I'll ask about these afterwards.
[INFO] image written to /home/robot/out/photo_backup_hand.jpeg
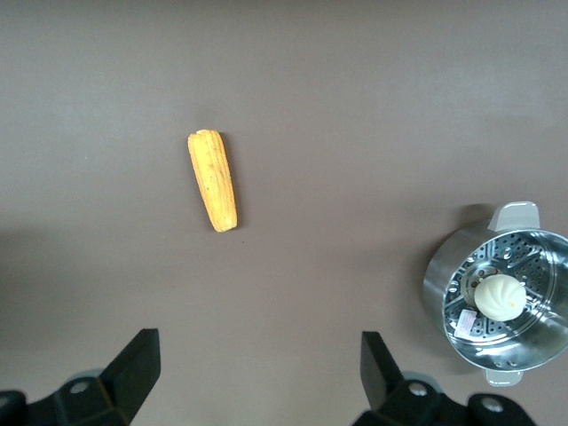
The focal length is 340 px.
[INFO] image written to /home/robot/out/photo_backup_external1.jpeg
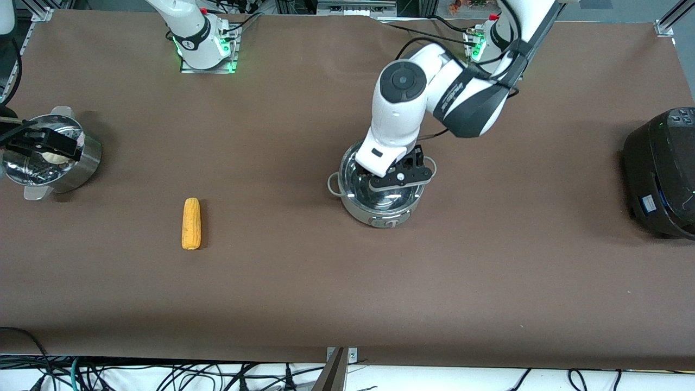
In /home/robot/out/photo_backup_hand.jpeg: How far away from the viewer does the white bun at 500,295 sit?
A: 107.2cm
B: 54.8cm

B

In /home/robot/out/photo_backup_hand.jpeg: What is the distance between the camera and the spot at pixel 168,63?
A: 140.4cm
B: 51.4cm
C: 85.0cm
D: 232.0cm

B

